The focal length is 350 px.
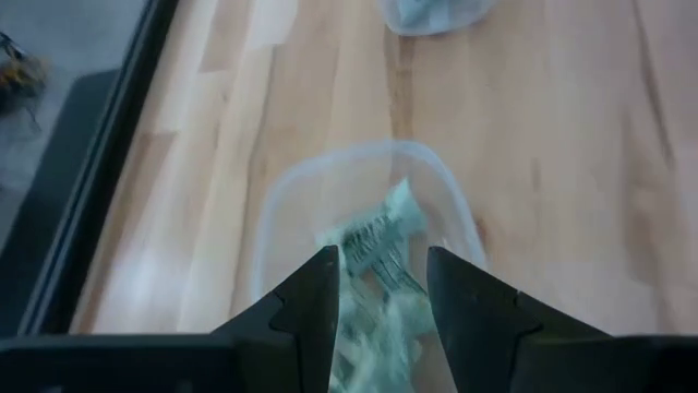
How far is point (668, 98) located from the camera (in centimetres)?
16.7

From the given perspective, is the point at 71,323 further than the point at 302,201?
Yes

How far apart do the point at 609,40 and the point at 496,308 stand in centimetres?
19.3

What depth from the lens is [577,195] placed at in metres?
0.167

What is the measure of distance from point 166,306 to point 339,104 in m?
0.173

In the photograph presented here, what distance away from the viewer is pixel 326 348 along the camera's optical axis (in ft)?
0.269

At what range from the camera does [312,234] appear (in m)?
0.209

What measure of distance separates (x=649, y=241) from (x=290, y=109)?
213 millimetres

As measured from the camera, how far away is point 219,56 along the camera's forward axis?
0.294 meters

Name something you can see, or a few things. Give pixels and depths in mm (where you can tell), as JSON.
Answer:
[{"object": "packet", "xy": [375, 231], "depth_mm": 175}, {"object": "wider bin", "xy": [360, 207]}]

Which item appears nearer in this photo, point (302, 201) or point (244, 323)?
point (244, 323)

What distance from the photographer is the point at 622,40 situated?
18.4cm

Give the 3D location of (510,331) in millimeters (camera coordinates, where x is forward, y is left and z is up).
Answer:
(60, -27, -23)

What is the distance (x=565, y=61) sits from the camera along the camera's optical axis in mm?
191

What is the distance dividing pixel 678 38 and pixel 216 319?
11.43 inches

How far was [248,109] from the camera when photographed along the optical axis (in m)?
0.262

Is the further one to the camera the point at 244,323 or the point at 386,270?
the point at 386,270

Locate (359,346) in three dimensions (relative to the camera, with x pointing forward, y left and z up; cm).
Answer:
(16.5, -0.3, -6.9)
